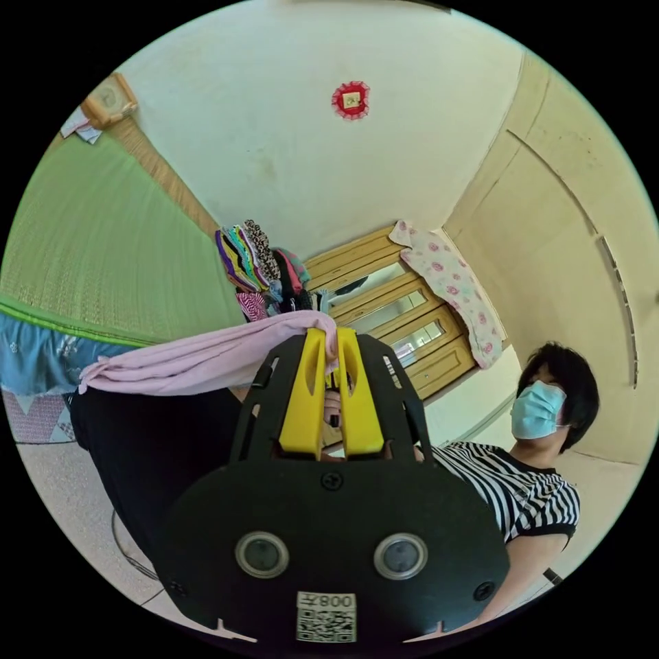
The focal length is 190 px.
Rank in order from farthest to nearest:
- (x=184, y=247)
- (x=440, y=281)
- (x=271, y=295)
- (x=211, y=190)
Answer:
(x=440, y=281) > (x=271, y=295) > (x=211, y=190) > (x=184, y=247)

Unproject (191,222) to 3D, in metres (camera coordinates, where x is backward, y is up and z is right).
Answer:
(-1.022, 0.813, -1.012)

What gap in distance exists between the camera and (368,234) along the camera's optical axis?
2.685 meters

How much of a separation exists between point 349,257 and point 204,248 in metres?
1.927

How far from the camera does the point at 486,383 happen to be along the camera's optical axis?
2.289m

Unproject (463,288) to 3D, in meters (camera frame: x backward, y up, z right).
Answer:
(-2.387, 0.689, 1.908)

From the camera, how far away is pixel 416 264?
2530 millimetres

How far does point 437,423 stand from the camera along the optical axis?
2.389 metres

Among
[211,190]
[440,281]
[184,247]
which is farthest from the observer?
[440,281]

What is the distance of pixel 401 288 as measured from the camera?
2573 millimetres

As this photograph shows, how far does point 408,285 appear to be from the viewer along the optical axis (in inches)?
101.04

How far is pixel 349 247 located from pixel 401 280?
2.967 feet

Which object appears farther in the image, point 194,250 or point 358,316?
point 358,316

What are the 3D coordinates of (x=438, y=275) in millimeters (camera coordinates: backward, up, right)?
(-2467, 873, 1546)

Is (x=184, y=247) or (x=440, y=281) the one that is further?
(x=440, y=281)

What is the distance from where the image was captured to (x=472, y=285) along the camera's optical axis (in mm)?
2423

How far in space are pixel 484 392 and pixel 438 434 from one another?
93.2cm

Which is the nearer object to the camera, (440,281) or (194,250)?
(194,250)

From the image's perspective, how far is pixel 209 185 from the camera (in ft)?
3.576

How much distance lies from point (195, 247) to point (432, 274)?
2.791 metres

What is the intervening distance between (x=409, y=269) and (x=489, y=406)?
95.54 inches

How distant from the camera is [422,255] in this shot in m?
2.576

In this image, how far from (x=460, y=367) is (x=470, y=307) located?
0.851 metres
